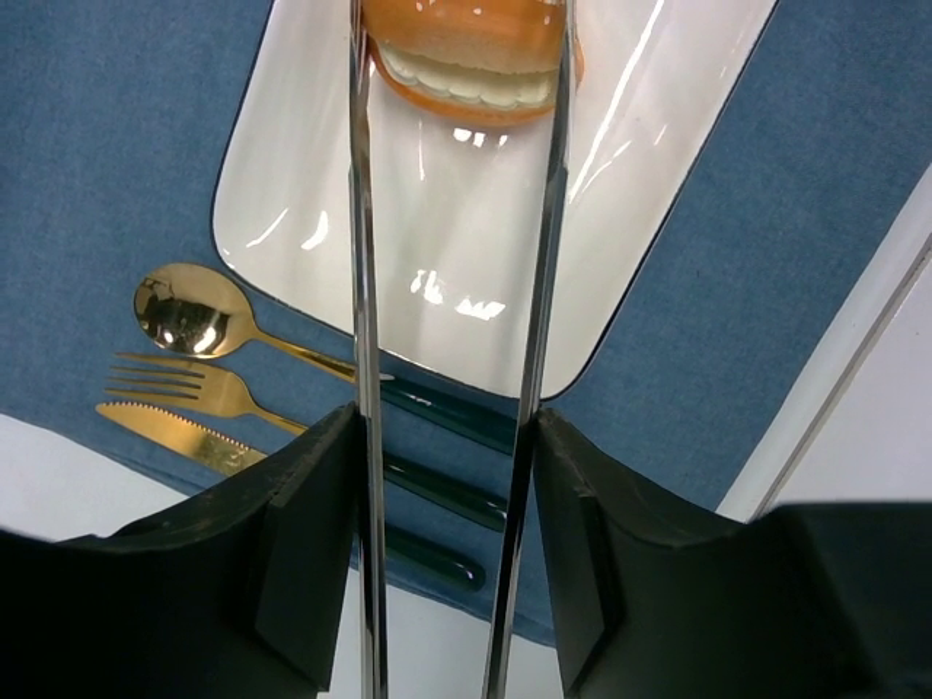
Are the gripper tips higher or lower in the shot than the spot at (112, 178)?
In the shot, the gripper tips appear lower than the spot at (112, 178).
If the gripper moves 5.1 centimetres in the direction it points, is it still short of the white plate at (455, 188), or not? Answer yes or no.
yes
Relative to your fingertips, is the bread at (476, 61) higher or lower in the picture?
The bread at (476, 61) is higher in the picture.
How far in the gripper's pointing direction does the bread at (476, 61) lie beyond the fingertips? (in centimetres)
About 9.7 centimetres, forward only.
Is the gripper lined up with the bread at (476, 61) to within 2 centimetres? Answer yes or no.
no
